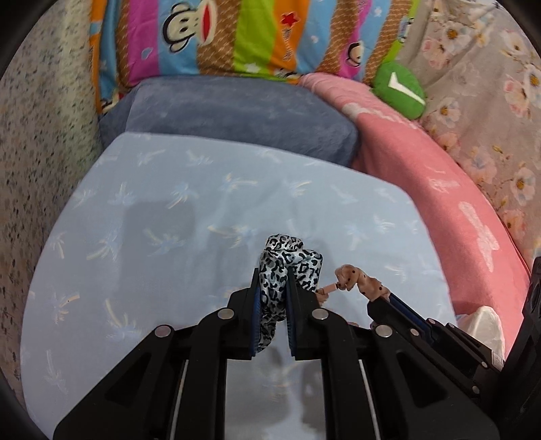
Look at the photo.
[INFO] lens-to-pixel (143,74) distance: 0.467 meters.
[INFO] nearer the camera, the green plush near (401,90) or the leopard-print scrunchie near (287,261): The leopard-print scrunchie.
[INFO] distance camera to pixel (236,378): 0.151 meters.
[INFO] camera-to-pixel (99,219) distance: 0.203 meters.
